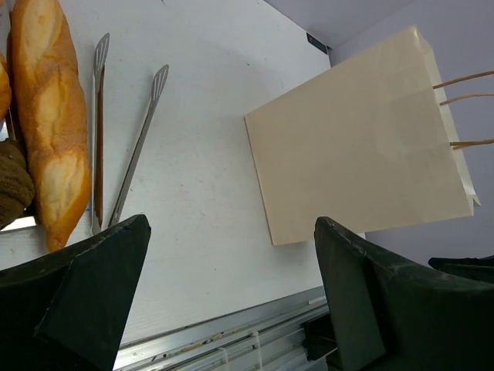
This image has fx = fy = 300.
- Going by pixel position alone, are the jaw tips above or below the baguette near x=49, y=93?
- Below.
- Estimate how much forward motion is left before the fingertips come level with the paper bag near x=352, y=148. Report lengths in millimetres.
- 255 millimetres.
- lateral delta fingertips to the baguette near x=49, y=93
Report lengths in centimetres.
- 19.6 centimetres left.
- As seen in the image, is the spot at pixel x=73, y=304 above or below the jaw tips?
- Below.
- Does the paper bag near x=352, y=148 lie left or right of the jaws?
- Right.
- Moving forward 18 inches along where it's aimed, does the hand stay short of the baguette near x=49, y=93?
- No.
